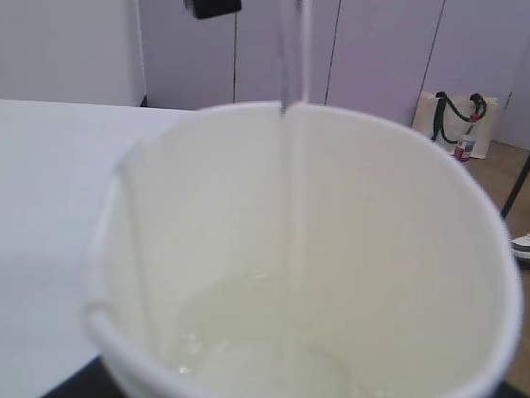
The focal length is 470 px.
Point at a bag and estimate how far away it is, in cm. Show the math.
Location: (446, 117)
Edge pixels: (416, 109), (493, 130)
Size in pixels = √((493 − 416)² + (130 − 109)²) = 80 px
Actual size ≈ 32.1 cm
Depth = focal length × actual size / size in pixels = 470 × 32.1 / 80 = 188.6 cm
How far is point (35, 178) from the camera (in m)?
0.354
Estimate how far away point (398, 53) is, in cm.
163.7
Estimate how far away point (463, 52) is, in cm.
167.4
